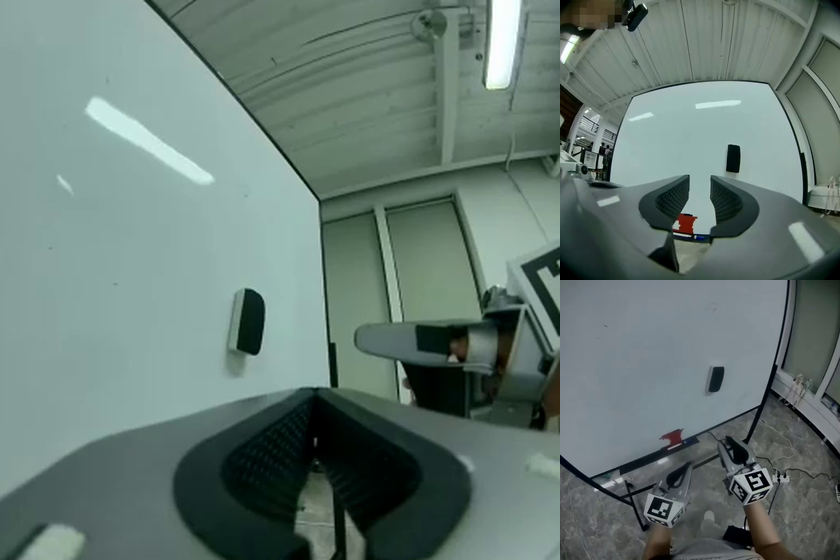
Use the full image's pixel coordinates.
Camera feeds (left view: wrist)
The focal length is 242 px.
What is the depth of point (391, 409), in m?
0.08
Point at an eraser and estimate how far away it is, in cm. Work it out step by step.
Position in the image: (248, 322)
Edges: (243, 352), (251, 290)
Span in the image = √((251 - 243)² + (352 - 290)²) = 63 px
Actual span ≈ 10.4 cm
Depth = focal length · actual span / span in the image = 242 · 10.4 / 63 = 39.9 cm
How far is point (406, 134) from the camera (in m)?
1.79
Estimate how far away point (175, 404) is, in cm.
24.9
